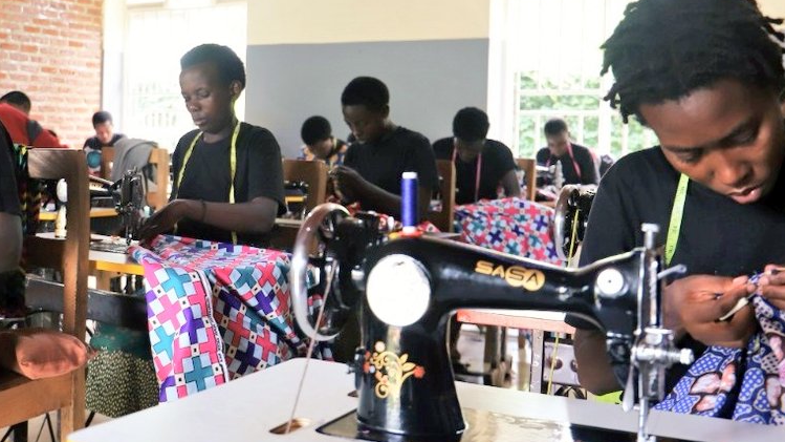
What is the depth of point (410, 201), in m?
1.30
